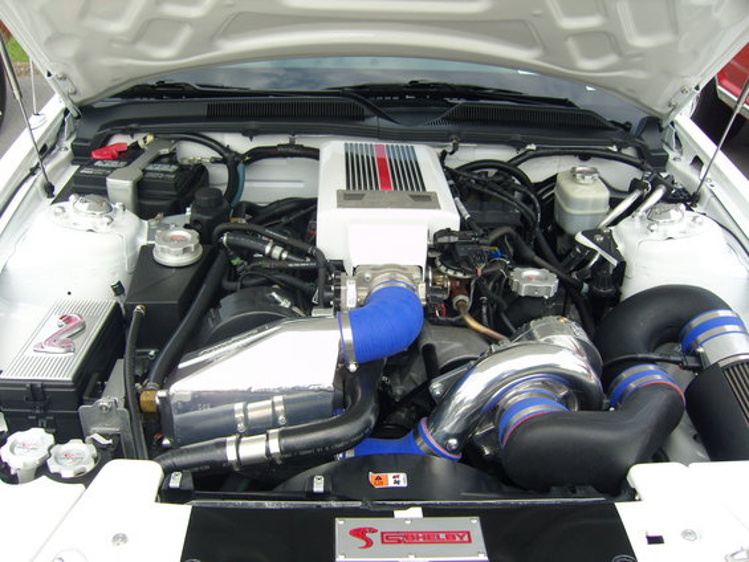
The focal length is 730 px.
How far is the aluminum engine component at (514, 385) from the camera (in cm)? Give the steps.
Endpoints: (426, 432), (598, 375)
Actual span ≈ 27.6 cm
Apparent span = √((598 − 426)² + (432 − 375)²) = 181 px
Distance = focal length × actual span / apparent span = 730 × 27.6 / 181 = 111.3 cm
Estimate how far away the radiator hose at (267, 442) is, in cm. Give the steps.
Endpoints: (156, 461), (383, 361)
Actual span ≈ 38.7 cm
Apparent span = √((383 − 156)² + (461 − 361)²) = 248 px
Distance = focal length × actual span / apparent span = 730 × 38.7 / 248 = 113.9 cm
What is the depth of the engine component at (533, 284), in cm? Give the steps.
Endpoints: (509, 280), (558, 284)
Actual span ≈ 8.6 cm
Apparent span = √((558 − 509)² + (284 − 280)²) = 49 px
Distance = focal length × actual span / apparent span = 730 × 8.6 / 49 = 128.1 cm
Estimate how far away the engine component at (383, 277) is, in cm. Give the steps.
Endpoints: (339, 288), (425, 283)
Actual span ≈ 15.5 cm
Apparent span = √((425 − 339)² + (288 − 283)²) = 86 px
Distance = focal length × actual span / apparent span = 730 × 15.5 / 86 = 131.6 cm
